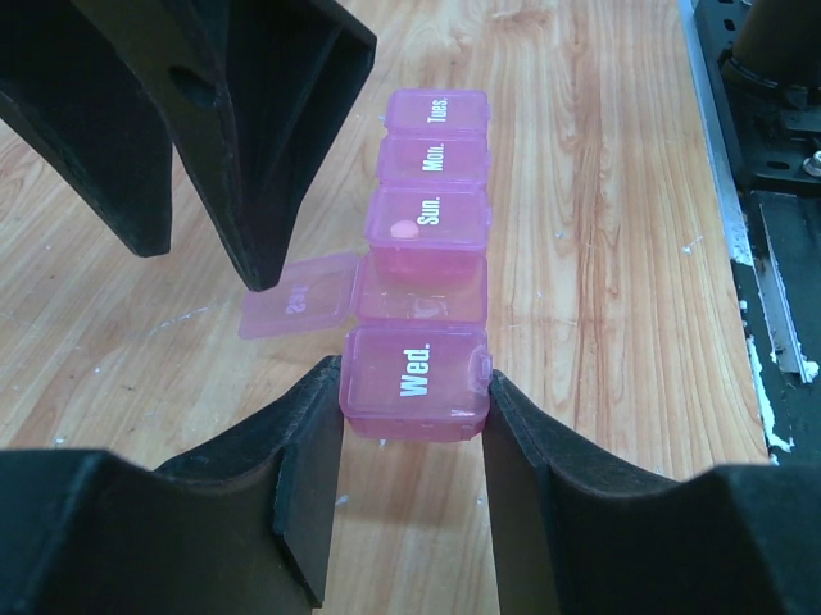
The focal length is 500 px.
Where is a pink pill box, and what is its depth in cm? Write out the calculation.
Position in the image: (417, 112)
Edges: (386, 112), (489, 112)
Size in the image = 489 − 386 = 103 px
Real size ≈ 4.0 cm
Distance from the camera = focal length × real size ÷ size in the image = 500 × 4.0 ÷ 103 = 19.4 cm
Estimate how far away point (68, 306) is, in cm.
21.7
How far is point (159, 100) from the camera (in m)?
0.094
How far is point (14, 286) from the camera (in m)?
0.224
